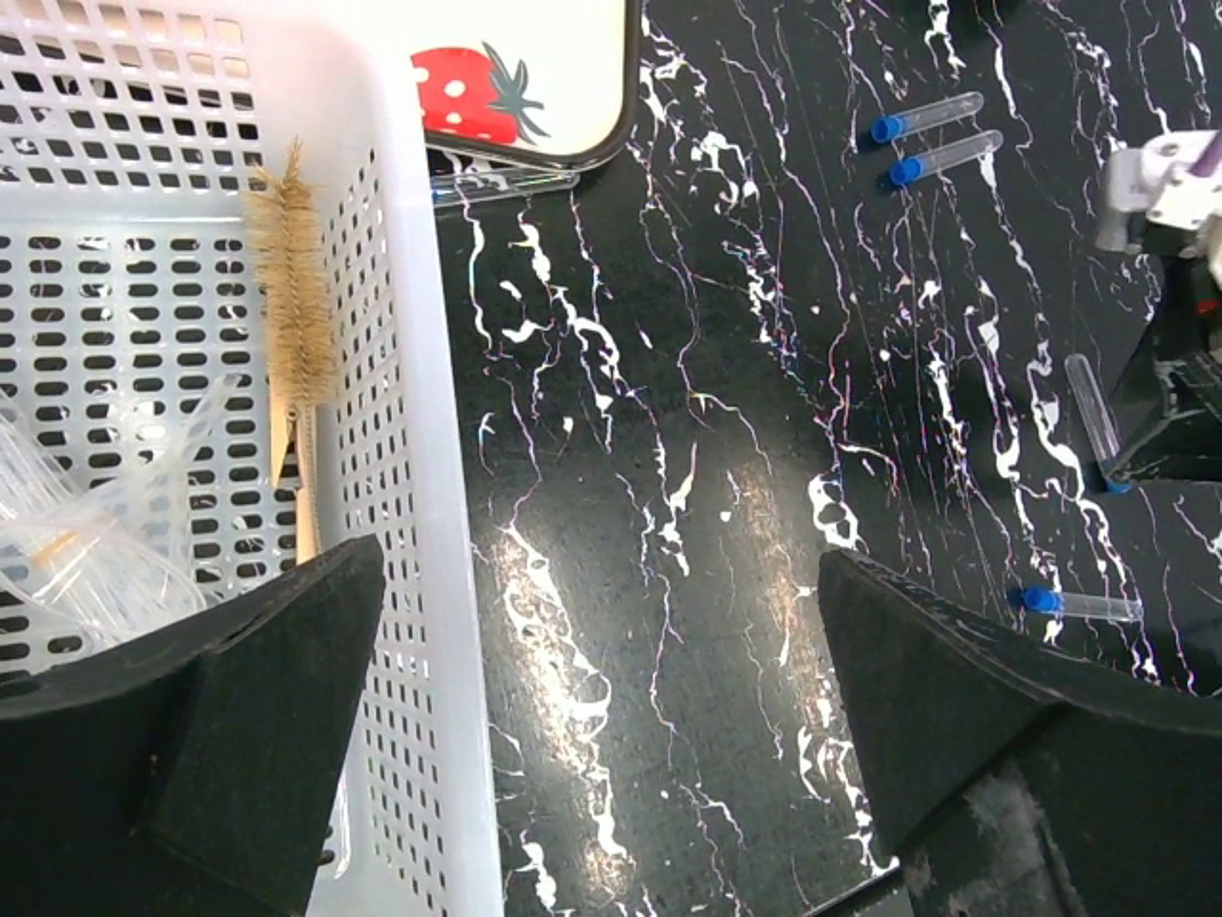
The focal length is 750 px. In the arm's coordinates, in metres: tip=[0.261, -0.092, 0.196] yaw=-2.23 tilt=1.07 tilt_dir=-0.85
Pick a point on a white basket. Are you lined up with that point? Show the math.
White basket: pixel (142, 109)
Where the gripper would land if it went straight down: (466, 576)
Offset right in the image ≈ -0.127 m
Offset up in the image ≈ 0.154 m
Image right, in the arm's axes = (cos(yaw), sin(yaw)) = (cos(-2.23), sin(-2.23)) = (-0.612, -0.790)
Image up, in the arm's axes = (-sin(yaw), cos(yaw)) = (0.790, -0.612)
Move = offset right · image right + offset up · image up = -0.127 · (-0.612, -0.790) + 0.154 · (0.790, -0.612) = (0.199, 0.006) m
New position = tip + move = (0.261, -0.092) + (0.199, 0.006) = (0.460, -0.086) m
Length of the move = √(0.199² + 0.006²) = 0.199 m
Lined up (within 0.02 m)? 0.199 ≥ 0.02, so no
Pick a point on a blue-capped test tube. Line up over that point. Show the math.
Blue-capped test tube: pixel (1041, 600)
Where the gripper would land if it went straight down: (466, 576)
Offset right in the image ≈ 0.321 m
Offset up in the image ≈ -0.007 m
Image right, in the arm's axes = (cos(yaw), sin(yaw)) = (cos(-2.23), sin(-2.23)) = (-0.612, -0.790)
Image up, in the arm's axes = (-sin(yaw), cos(yaw)) = (0.790, -0.612)
Move = offset right · image right + offset up · image up = 0.321 · (-0.612, -0.790) + (-0.007) · (0.790, -0.612) = (-0.202, -0.249) m
New position = tip + move = (0.261, -0.092) + (-0.202, -0.249) = (0.059, -0.341) m
Length of the move = √((-0.202)² + (-0.249)²) = 0.321 m
Lined up before the move (within 0.02 m)? 0.321 ≥ 0.02, so no
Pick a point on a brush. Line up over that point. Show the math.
Brush: pixel (287, 228)
Where the gripper would land if it went straight down: (466, 576)
Offset right in the image ≈ -0.079 m
Offset up in the image ≈ 0.123 m
Image right, in the arm's axes = (cos(yaw), sin(yaw)) = (cos(-2.23), sin(-2.23)) = (-0.612, -0.790)
Image up, in the arm's axes = (-sin(yaw), cos(yaw)) = (0.790, -0.612)
Move = offset right · image right + offset up · image up = -0.079 · (-0.612, -0.790) + 0.123 · (0.790, -0.612) = (0.146, -0.013) m
New position = tip + move = (0.261, -0.092) + (0.146, -0.013) = (0.407, -0.105) m
Length of the move = √(0.146² + (-0.013)²) = 0.147 m
Lined up before the move (within 0.02 m)? 0.147 ≥ 0.02, so no
